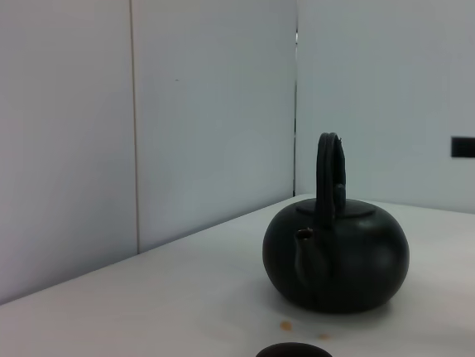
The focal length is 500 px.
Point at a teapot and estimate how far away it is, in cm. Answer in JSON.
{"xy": [336, 253], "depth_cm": 40.0}
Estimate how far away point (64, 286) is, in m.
0.521
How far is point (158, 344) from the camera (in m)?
0.399
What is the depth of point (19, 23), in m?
0.475
